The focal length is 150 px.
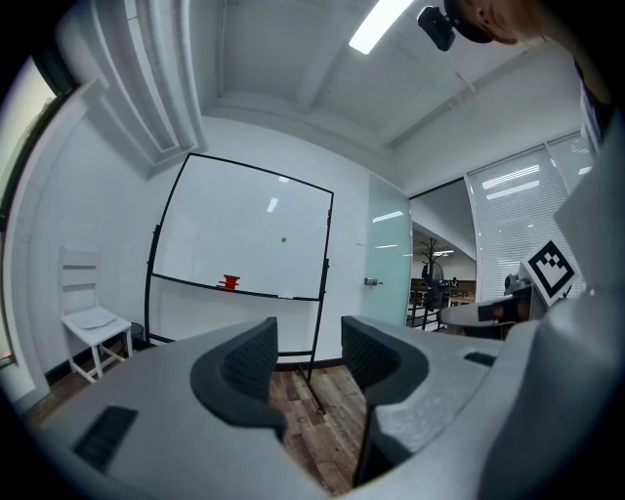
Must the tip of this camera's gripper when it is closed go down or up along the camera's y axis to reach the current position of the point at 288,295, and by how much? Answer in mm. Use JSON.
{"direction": "down", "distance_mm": 296}

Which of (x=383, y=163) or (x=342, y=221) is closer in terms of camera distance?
(x=342, y=221)

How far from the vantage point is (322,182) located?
1.59 metres

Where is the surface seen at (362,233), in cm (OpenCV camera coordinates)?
(61.6, -14.6, 170.4)

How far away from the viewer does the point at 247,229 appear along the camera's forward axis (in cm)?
95.2

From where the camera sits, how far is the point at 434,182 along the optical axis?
1.81 m

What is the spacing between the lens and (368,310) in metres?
1.58

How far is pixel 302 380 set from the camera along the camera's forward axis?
3.617 feet

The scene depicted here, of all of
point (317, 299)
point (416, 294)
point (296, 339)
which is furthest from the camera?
point (416, 294)

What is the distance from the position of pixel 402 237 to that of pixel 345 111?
2250mm

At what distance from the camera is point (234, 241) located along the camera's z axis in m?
0.91

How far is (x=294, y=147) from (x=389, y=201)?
1.47 meters

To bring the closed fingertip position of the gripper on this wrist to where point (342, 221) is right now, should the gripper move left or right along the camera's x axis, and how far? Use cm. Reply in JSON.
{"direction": "right", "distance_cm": 34.0}

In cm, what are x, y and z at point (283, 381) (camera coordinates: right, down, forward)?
(-25.0, 123.5, 105.3)

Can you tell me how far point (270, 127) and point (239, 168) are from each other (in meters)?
1.02

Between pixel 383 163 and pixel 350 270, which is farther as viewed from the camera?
pixel 383 163

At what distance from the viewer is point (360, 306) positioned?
1564mm

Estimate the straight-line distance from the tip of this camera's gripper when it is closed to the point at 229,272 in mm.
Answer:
947

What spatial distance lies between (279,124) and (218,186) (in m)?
1.36

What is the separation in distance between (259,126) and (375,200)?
173.0 cm

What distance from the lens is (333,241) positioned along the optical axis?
154.7 centimetres

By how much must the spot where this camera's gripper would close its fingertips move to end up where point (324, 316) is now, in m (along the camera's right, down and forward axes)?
(0.130, 0.668, 1.301)

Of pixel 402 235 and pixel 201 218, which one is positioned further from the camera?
pixel 402 235

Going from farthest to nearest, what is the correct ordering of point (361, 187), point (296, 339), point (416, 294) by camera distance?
point (416, 294)
point (361, 187)
point (296, 339)

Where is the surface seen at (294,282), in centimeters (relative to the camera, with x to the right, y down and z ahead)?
(-12.0, 26.3, 103.3)

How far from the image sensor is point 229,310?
111.0cm

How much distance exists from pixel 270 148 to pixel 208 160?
75.3cm
